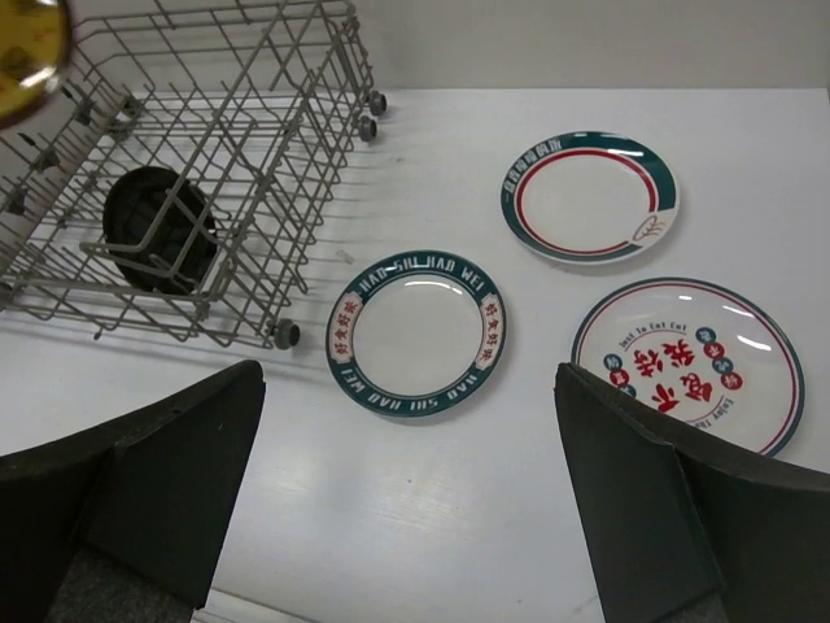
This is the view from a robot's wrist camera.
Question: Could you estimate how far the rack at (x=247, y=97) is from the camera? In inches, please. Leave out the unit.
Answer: 31.6

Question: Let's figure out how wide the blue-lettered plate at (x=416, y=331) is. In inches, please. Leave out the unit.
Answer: 7.7

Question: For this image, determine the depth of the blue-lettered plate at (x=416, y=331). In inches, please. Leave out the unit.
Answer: 22.2

